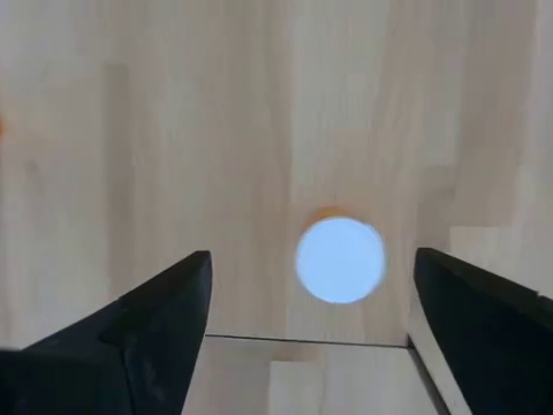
| depth at the point at (332, 145) | 25.4 cm |
| dist the point at (237, 141) to the point at (191, 208) | 5.7 cm |
| the point at (486, 201) camera depth | 29.2 cm |
| depth at the point at (191, 208) | 26.6 cm |
